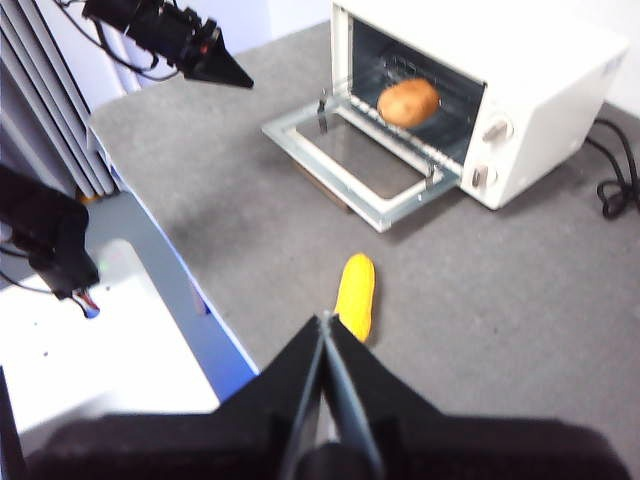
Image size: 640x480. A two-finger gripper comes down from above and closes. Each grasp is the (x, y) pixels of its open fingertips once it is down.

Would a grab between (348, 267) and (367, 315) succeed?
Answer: No

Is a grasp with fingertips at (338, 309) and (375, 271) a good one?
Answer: No

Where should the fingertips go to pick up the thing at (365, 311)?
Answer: [[331, 295], [381, 301]]

